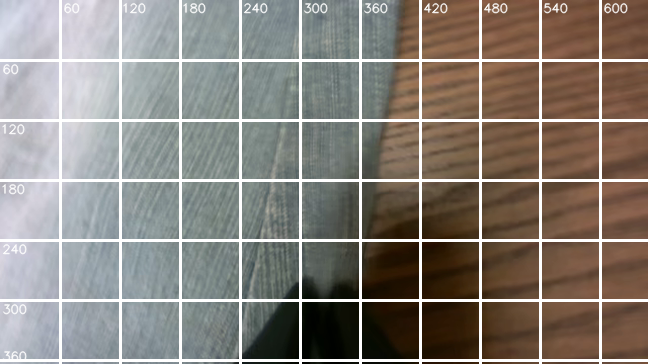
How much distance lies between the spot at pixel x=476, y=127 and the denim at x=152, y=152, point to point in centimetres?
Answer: 11.0
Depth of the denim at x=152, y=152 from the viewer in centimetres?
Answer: 11.8
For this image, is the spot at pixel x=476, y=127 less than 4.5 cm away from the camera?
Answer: No
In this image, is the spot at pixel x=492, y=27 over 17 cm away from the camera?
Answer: No
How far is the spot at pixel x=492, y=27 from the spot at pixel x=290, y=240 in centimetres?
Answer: 9.4
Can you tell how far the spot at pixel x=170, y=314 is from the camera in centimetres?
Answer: 10.8
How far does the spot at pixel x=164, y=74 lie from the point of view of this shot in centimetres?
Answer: 12.2
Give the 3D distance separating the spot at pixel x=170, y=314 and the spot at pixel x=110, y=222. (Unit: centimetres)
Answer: 4.0
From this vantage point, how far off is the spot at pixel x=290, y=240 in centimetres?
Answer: 10.5
